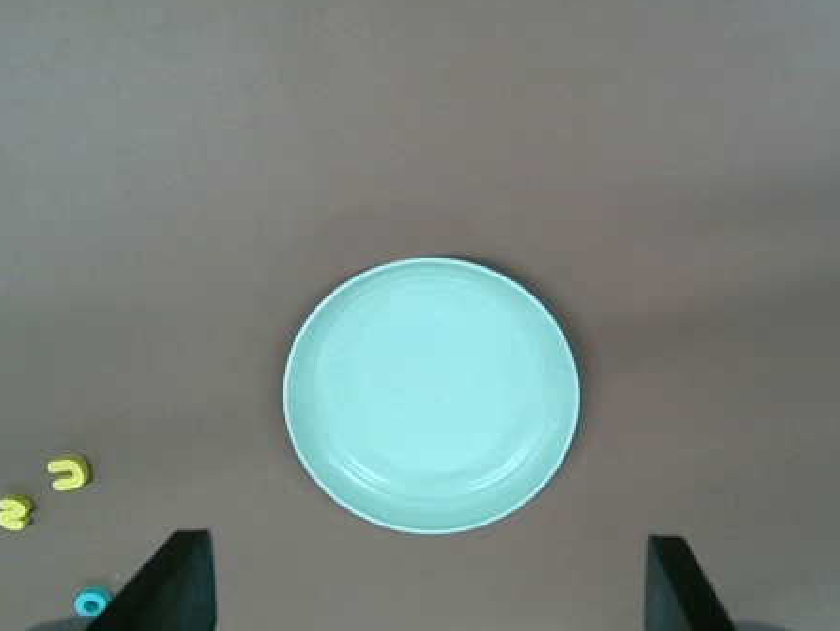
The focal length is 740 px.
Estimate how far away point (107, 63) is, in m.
0.465
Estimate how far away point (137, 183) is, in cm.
48.3
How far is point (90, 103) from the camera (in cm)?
47.0
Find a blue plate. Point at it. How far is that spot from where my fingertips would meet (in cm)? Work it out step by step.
Where the fingertips would meet: pixel (437, 552), depth ≈ 16.4 cm
Blue plate: pixel (432, 381), depth ≈ 51.2 cm
Forward = object depth - fingertip depth = 51.2 - 16.4 = 34.8 cm
Right of the fingertips ≈ -2.6 cm
Down from the fingertips ≈ 0.7 cm
Distance = √(forward² + right² + down²) = √(34.8² + (-2.6)² + 0.7²) = 34.9 cm
